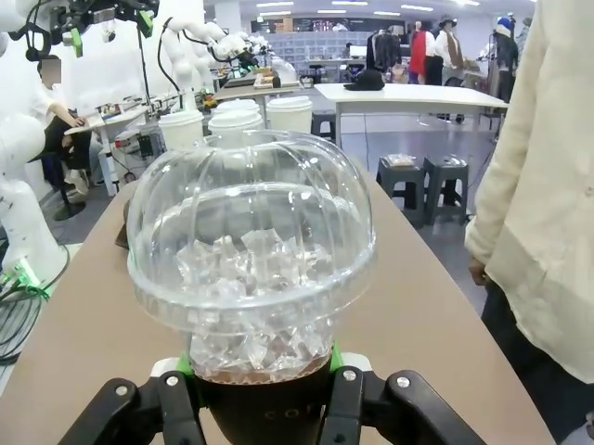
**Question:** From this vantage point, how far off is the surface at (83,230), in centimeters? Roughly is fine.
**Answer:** 246 cm

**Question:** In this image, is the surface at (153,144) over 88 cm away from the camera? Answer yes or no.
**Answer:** yes

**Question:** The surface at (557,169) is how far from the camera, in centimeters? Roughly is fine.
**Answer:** 34 cm

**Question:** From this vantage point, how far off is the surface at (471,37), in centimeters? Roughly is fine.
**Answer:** 508 cm

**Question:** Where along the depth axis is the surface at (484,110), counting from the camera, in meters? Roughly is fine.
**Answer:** 1.71 m

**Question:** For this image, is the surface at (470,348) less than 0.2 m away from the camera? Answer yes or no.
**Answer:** no

